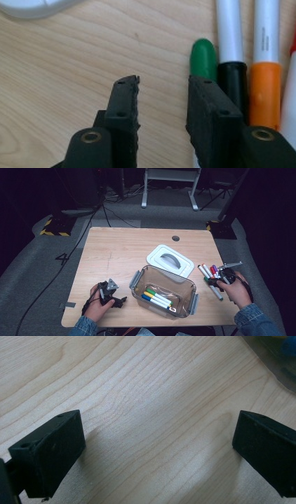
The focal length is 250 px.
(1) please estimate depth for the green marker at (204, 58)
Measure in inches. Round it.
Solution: 6
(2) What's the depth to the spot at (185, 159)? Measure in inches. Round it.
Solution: 6
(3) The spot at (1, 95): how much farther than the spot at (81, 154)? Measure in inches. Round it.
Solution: 4
